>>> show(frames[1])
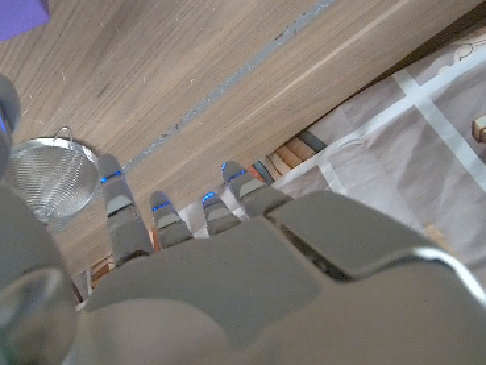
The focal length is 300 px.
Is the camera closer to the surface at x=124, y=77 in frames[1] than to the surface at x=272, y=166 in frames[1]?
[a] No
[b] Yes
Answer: b
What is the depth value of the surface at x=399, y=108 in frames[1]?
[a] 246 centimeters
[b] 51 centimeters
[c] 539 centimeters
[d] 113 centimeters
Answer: b
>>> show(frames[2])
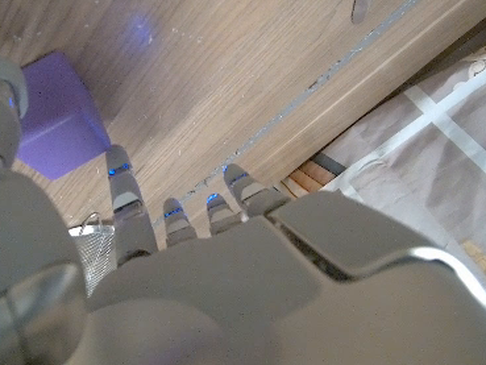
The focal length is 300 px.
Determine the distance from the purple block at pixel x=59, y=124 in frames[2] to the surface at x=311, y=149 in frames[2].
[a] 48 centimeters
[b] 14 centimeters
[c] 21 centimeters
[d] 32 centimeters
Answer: a
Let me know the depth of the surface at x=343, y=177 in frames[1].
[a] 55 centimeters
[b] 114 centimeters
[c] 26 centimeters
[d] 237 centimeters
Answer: a
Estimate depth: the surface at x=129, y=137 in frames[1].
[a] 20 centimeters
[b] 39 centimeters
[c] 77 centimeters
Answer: b
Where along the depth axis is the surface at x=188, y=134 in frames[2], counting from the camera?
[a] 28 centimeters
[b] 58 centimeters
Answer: a
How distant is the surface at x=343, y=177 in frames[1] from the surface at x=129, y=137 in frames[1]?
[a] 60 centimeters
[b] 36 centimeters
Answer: b
